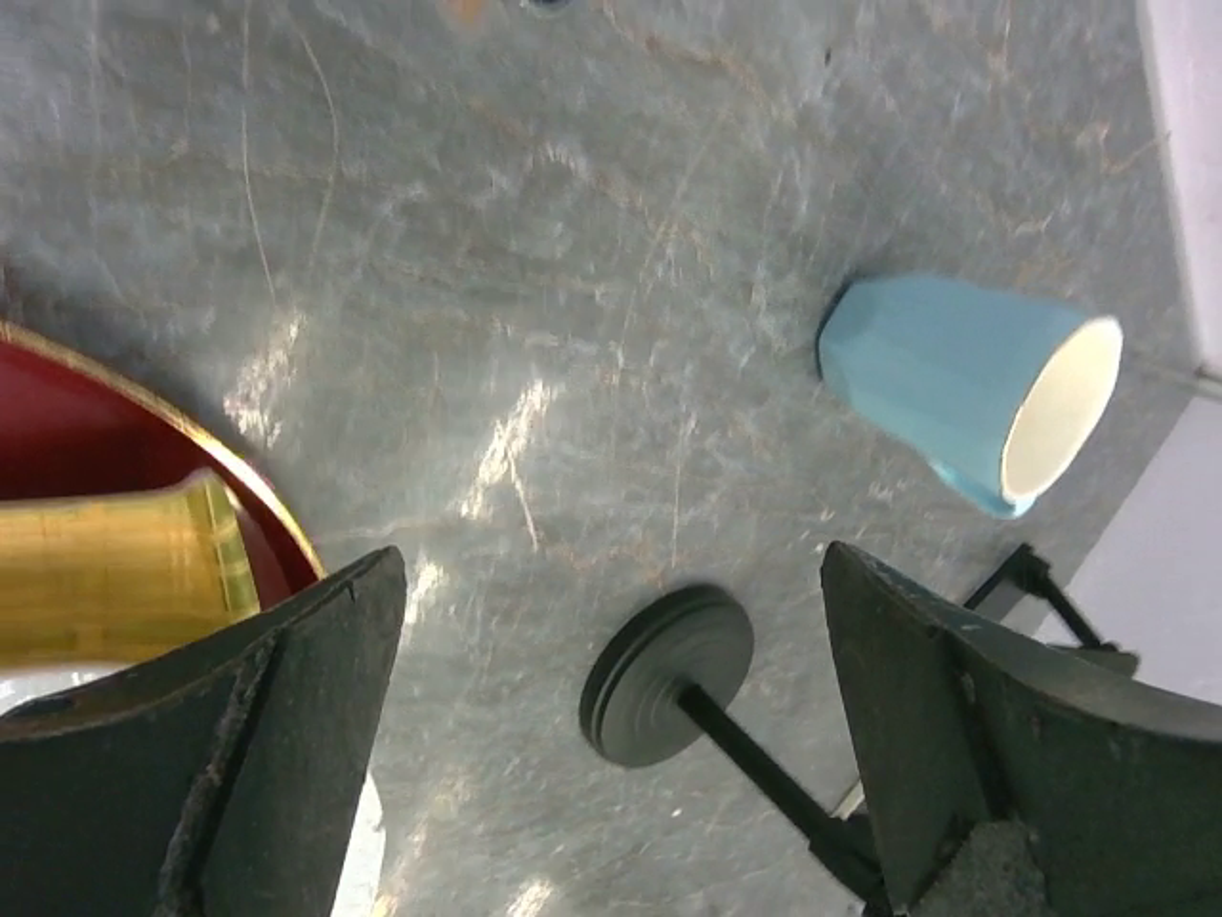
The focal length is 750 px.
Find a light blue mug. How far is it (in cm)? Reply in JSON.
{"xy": [995, 381], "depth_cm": 29.0}
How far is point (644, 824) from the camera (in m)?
0.480
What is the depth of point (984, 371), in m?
0.294
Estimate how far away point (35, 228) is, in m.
0.179
